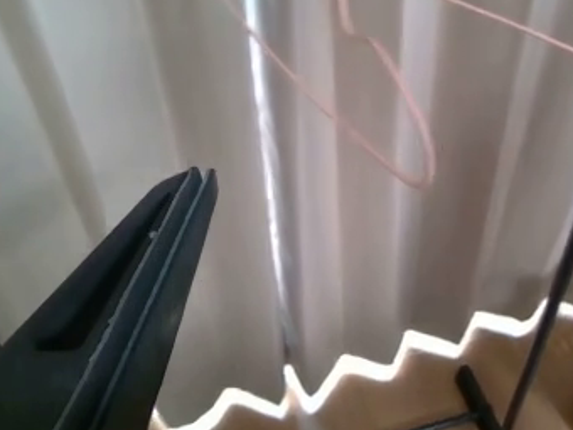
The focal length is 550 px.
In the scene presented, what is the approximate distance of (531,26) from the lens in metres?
0.771

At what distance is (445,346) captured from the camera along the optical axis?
1.360 m

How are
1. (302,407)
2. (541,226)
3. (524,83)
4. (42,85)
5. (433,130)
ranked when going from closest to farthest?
(42,85) → (524,83) → (433,130) → (541,226) → (302,407)

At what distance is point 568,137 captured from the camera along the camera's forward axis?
98.1cm

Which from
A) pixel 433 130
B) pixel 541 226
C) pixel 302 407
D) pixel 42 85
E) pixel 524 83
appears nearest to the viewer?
pixel 42 85

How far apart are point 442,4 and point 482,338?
0.941 meters

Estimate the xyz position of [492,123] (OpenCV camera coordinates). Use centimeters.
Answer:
(35.0, -15.5, 89.3)

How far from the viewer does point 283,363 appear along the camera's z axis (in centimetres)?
121.3

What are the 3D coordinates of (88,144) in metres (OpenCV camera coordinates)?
(-0.259, -0.095, 0.780)

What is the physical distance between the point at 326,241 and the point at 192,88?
0.391 m

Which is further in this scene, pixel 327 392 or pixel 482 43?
pixel 327 392

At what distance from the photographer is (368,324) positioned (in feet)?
4.029

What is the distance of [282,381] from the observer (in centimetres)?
125.6

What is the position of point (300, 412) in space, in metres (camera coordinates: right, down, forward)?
(0.038, 0.459, 1.300)

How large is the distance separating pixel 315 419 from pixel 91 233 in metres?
0.689

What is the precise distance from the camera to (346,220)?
1025 mm

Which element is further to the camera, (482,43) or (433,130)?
(433,130)

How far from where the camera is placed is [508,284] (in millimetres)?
1297

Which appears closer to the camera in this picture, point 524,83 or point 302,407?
point 524,83

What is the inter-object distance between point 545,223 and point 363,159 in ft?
1.638

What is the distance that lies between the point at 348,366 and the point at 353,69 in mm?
803

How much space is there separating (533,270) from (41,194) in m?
1.025

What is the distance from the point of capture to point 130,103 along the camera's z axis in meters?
0.770
